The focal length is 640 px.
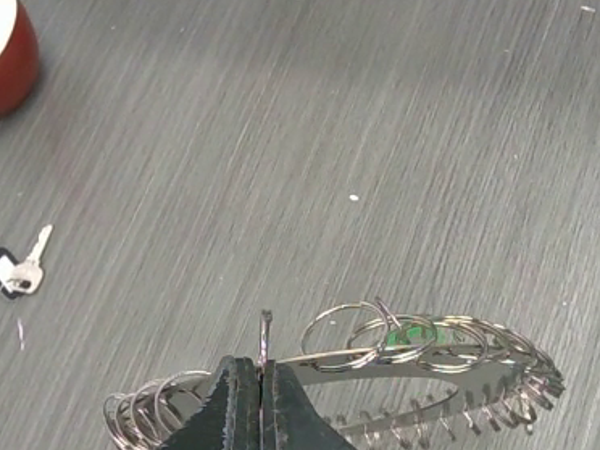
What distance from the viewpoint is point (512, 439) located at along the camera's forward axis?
311 mm

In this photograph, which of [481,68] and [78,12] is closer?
[481,68]

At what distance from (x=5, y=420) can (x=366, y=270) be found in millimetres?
248

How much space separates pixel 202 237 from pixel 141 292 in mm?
53

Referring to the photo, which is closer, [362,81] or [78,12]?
[362,81]

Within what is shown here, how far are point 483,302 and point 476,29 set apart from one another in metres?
0.184

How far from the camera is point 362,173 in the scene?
1.309 ft

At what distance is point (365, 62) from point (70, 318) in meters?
0.259

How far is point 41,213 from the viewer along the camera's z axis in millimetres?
452

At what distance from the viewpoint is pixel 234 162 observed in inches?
16.82

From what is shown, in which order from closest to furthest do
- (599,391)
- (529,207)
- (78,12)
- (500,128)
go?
(599,391)
(529,207)
(500,128)
(78,12)

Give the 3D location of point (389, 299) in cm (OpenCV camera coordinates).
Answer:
(5.0, 4.2, 35.9)

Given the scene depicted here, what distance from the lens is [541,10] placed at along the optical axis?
1.369ft

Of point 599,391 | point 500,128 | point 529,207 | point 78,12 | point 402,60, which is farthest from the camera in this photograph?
point 78,12

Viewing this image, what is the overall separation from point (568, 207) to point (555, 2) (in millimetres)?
143

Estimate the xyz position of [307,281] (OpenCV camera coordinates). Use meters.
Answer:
(0.004, 0.034, 0.376)

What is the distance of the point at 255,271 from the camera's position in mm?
387

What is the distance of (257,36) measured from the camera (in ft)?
1.542

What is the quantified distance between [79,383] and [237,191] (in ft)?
0.520

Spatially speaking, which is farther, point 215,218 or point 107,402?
point 215,218

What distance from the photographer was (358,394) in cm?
33.5

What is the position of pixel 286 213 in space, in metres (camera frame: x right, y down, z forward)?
(-0.009, -0.006, 0.400)

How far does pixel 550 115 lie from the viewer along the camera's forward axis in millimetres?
384
